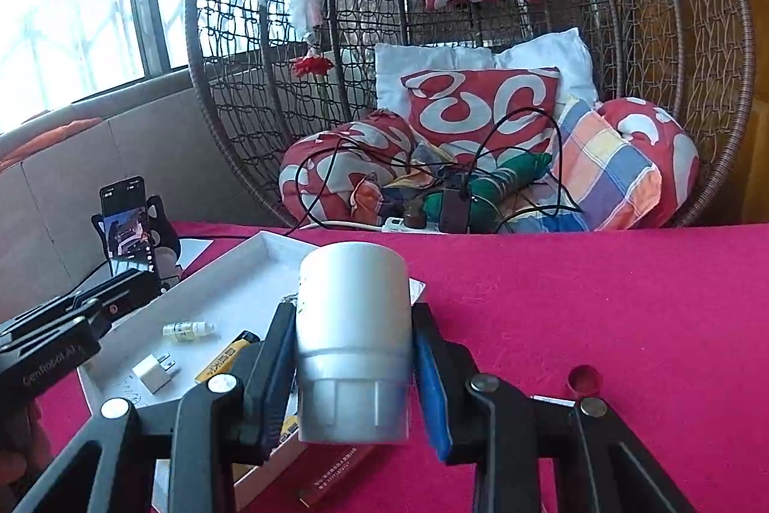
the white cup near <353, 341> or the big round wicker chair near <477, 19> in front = white cup
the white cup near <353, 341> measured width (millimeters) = 32
